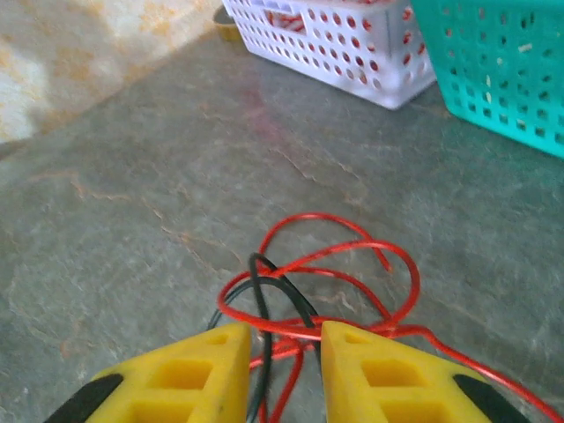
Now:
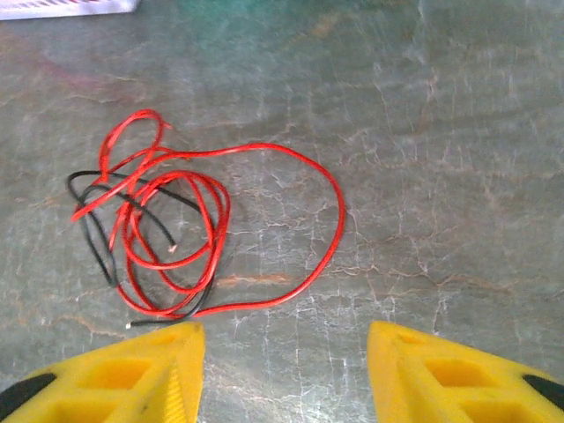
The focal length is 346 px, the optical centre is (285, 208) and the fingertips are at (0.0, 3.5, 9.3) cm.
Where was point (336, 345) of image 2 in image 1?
out of view
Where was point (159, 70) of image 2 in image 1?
[394, 184]
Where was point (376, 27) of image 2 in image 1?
out of view
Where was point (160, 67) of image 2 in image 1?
[398, 183]
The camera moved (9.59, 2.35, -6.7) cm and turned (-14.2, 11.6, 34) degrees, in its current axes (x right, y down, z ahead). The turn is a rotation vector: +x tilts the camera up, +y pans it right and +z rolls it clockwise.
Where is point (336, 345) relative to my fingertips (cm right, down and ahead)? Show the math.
In image 1: out of view, so can't triangulate
Estimated depth ~ 18.2 cm
Right of the camera = (x - centre x) * depth / focal length = (336 - 285) * 18.2 / 346 = 2.7 cm
Down from the camera = (y - centre y) * depth / focal length = (345 - 208) * 18.2 / 346 = 7.2 cm
Offset = (right, down, depth) - fingertips = (2.7, 7.2, 18.2) - (0.0, 3.5, 9.3) = (2.7, 3.7, 8.9) cm
Between the fingers? no
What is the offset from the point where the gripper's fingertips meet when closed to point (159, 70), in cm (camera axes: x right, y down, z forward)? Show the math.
In image 1: (394, 184)
Lens distortion: small
Corrected for the turn = (394, 184) rotated by (14.2, -11.6, -34) degrees = (271, 62)
Shift in x = 271 - 159 = 112 px
Pixels from centre = 271 - 285 = -14 px
Depth = (focal length * move right - pixels from centre * move ahead) / shift = (346 * 9.59 - (-14) * (-6.7)) / 112 = (3318.14 - 93.8) / 112 = 3224.34 / 112 = 28.8 cm
Right of the camera ~ -10.6 cm
Down from the camera ~ -11.7 cm
Offset = (right, down, depth) - fingertips = (-10.6, -11.7, 28.8) - (0.0, 3.5, 9.3) = (-10.6, -15.2, 19.5) cm
Between the fingers? no
